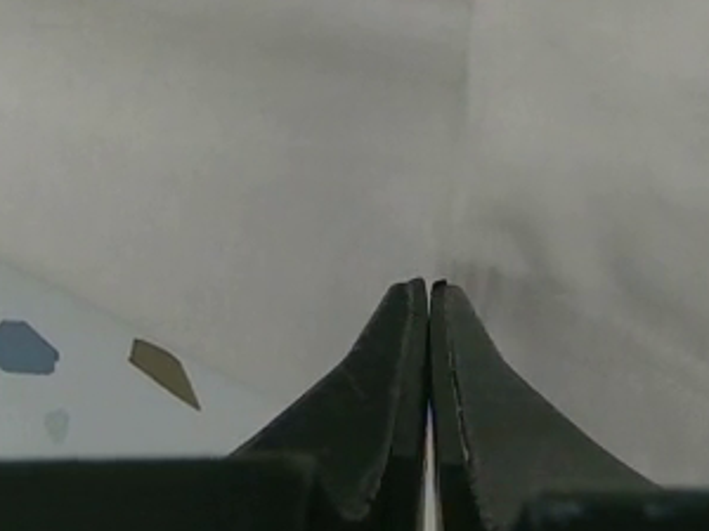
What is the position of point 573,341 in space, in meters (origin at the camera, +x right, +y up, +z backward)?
(0.039, -0.013, -0.165)

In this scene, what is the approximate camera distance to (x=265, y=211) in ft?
0.54

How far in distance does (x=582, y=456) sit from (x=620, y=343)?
86 millimetres

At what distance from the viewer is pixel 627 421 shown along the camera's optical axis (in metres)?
0.17

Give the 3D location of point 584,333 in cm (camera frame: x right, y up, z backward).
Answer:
(4.1, -1.2, -16.5)

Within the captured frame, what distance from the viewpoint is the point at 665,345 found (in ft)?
0.53

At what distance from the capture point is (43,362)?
0.19 meters

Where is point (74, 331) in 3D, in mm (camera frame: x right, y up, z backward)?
(-54, -13, -187)

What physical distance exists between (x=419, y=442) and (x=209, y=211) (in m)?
0.09

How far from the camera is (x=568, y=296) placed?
0.16m

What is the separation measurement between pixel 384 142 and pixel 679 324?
0.06 m

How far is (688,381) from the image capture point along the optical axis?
0.17 meters

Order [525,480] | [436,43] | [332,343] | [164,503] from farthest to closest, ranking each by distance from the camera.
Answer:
[332,343]
[436,43]
[525,480]
[164,503]

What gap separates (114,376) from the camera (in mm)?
191

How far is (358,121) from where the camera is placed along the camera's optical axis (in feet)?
0.51

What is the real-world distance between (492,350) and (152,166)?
3.02 inches

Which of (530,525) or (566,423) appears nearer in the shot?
(530,525)

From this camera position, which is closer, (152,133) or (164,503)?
(164,503)

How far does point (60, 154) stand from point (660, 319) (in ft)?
0.35

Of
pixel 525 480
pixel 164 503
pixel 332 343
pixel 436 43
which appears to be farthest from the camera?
pixel 332 343

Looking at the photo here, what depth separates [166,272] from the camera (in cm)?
17.3

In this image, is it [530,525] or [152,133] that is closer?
[530,525]
